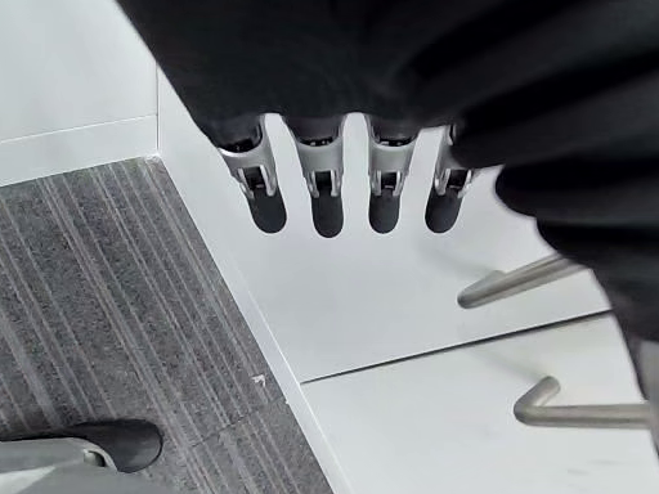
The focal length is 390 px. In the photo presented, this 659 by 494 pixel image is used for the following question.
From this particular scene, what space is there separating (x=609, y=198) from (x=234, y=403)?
24.96 inches

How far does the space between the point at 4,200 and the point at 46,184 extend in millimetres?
53

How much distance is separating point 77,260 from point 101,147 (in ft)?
0.531

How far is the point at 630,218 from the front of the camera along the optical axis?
0.060m

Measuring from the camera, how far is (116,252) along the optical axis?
61.2cm

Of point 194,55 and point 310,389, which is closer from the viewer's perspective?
point 194,55

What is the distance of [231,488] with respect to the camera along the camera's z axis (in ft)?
1.877

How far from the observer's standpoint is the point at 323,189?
5.87 inches

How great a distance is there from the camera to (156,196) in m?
0.655

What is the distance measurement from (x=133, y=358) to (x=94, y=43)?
396 millimetres

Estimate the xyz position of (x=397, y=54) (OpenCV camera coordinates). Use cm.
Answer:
(1.1, -3.1, 6.5)

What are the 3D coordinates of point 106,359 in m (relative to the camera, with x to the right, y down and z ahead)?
(-0.310, 0.158, 0.569)

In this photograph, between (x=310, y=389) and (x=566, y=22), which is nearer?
(x=566, y=22)

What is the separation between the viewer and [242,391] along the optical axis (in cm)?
61.8

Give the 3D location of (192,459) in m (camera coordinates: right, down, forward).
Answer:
(-0.199, 0.310, 0.568)

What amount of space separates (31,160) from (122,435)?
0.376 meters

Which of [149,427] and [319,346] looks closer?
[319,346]

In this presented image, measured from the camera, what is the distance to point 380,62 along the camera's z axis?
0.068 meters

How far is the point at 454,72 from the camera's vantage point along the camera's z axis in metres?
0.062

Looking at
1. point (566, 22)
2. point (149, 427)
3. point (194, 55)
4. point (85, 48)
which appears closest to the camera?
point (566, 22)

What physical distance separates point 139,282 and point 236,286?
0.464 ft

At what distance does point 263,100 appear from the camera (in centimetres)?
8.5

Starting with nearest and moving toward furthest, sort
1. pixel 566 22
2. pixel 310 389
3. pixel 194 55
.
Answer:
pixel 566 22
pixel 194 55
pixel 310 389
